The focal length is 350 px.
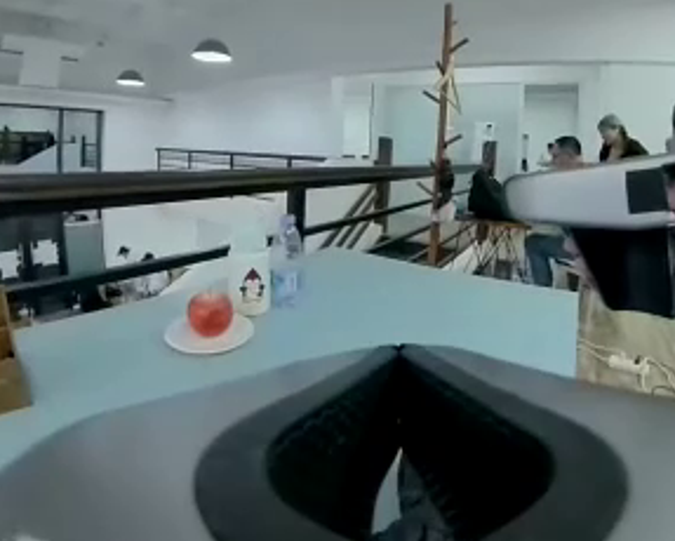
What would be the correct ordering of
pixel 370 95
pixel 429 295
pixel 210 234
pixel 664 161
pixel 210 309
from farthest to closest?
pixel 210 234 > pixel 370 95 > pixel 429 295 > pixel 210 309 > pixel 664 161

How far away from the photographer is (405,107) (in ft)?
15.35

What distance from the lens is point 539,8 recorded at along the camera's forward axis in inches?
104.62

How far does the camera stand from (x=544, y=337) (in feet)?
2.03

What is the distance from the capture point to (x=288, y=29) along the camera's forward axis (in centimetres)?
418.2

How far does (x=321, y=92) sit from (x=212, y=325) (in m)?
4.66

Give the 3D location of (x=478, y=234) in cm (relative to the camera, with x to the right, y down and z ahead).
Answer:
(146.3, -34.0, 351.5)

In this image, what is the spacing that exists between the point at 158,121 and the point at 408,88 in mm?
4573

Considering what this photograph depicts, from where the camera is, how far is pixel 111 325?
0.66m

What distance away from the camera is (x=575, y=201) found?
0.14 metres

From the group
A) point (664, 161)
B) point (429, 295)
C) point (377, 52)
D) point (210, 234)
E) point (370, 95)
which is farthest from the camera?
point (210, 234)

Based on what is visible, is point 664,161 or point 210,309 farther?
point 210,309

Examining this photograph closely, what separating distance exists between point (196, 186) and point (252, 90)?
485.1 centimetres

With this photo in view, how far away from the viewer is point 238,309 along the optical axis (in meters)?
0.73

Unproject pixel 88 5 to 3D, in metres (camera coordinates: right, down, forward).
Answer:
(-4.018, -3.643, 3.964)

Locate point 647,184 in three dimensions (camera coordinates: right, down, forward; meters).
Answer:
(0.132, -0.029, 0.114)

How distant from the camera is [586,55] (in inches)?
103.13

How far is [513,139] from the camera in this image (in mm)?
4578

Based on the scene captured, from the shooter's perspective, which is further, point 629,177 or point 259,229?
point 259,229

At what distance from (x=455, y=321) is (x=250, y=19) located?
17.957 ft

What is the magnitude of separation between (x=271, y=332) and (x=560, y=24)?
159.68 inches

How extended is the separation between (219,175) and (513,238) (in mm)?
2468
